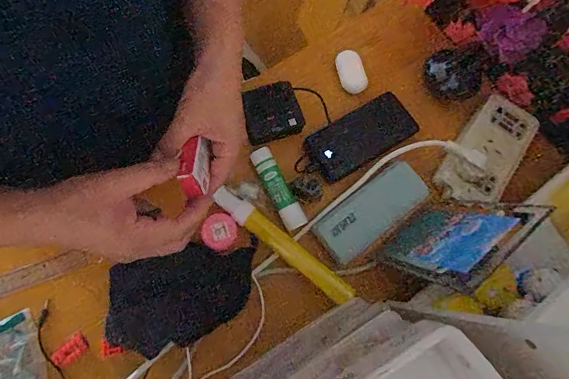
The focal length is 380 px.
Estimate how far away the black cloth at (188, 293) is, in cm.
43.8
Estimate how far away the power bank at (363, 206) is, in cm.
48.5
